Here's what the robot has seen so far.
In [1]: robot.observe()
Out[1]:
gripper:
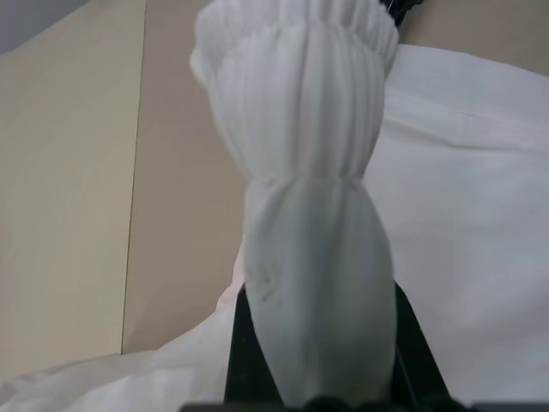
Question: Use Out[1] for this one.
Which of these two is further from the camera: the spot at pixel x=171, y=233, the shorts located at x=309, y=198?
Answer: spot at pixel x=171, y=233

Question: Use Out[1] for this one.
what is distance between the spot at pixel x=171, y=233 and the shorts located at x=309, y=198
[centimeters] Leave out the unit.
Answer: 22.6

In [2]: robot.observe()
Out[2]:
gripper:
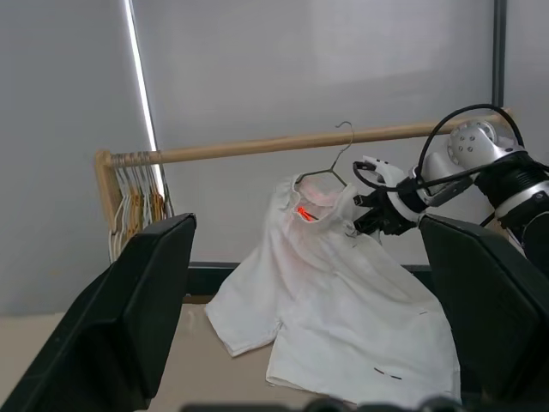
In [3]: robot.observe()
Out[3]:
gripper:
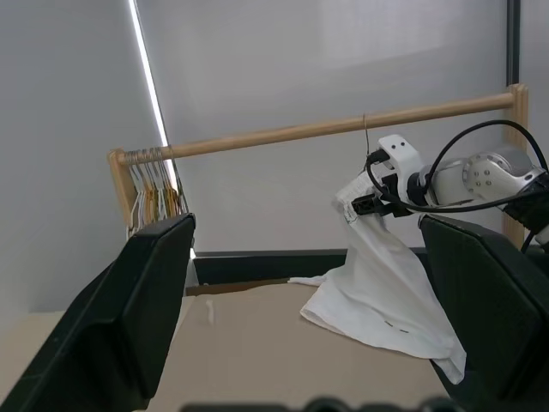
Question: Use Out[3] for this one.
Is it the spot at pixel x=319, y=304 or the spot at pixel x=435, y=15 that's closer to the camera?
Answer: spot at pixel x=319, y=304

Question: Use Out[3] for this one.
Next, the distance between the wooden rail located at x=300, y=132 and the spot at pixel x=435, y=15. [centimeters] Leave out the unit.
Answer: 61.9

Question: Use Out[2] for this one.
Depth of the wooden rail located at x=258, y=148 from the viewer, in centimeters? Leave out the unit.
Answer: 64.2

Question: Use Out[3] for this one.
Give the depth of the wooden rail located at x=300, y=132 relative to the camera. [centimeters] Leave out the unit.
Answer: 62.6

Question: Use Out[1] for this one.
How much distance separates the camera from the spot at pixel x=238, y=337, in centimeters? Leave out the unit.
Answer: 7.0

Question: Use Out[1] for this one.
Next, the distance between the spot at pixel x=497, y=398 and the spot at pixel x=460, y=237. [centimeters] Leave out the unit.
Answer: 7.8

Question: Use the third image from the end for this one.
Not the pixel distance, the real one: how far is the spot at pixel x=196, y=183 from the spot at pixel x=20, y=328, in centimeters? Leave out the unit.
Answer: 20.4

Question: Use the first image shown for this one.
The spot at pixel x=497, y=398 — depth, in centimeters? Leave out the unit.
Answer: 14.8

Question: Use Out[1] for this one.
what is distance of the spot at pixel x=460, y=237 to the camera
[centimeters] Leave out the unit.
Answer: 18.6

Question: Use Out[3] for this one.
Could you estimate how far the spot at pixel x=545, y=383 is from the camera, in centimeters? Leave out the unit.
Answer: 6.1

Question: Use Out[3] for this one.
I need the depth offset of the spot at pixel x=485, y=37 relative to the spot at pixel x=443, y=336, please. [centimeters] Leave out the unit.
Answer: 42.5

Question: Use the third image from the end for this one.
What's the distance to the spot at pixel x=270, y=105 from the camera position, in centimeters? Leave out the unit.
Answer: 6.4

